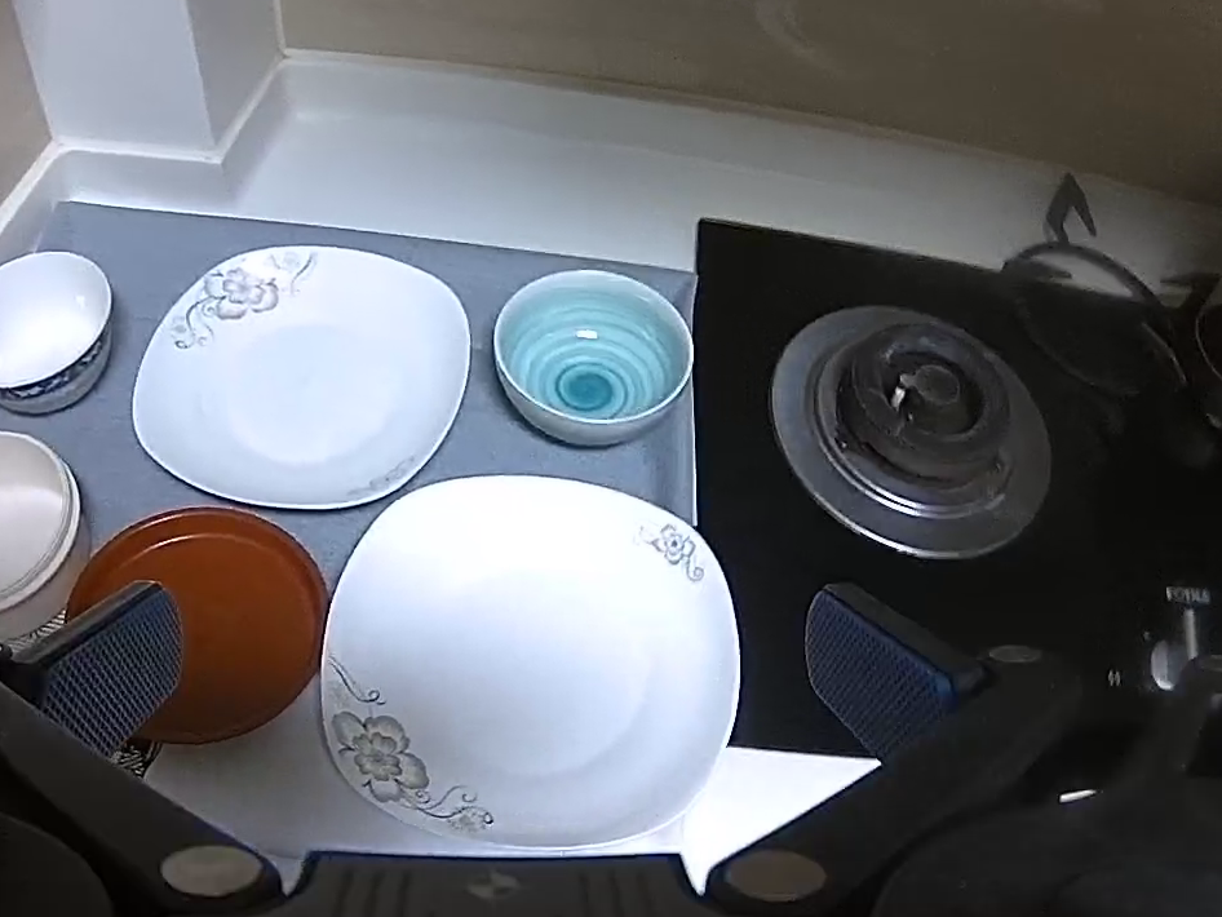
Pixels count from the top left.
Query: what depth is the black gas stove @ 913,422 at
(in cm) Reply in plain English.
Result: 56.2 centimetres.
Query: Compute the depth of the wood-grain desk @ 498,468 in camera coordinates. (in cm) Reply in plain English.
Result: I can't find the wood-grain desk in this picture.
